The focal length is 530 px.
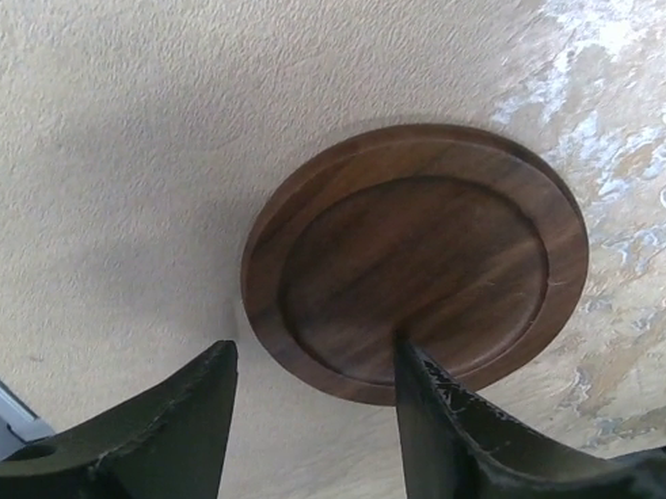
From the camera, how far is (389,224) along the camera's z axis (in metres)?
0.125

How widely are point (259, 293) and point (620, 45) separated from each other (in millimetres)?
99

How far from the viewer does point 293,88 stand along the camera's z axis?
4.47 inches

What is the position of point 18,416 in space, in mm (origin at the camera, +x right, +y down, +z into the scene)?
(-117, 62, 195)

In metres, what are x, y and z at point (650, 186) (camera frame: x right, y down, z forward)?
(0.078, -0.015, 0.127)

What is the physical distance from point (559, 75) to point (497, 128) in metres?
0.016

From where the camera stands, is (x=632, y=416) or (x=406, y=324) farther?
(x=632, y=416)

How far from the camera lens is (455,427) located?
0.084 meters

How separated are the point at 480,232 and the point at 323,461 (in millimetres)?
111

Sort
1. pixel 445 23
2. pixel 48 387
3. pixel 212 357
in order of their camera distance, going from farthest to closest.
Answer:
1. pixel 48 387
2. pixel 212 357
3. pixel 445 23

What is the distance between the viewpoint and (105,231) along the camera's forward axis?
133mm

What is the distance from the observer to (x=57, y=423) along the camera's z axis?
17.7 cm

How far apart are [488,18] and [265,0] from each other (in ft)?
0.146

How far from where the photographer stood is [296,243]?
0.128 metres

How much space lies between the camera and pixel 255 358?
159 mm

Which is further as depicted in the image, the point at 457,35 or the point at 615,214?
the point at 615,214

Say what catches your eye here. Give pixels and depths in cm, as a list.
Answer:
- dark brown ringed coaster [433,261]: 13.2 cm

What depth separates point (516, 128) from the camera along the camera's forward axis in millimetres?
119
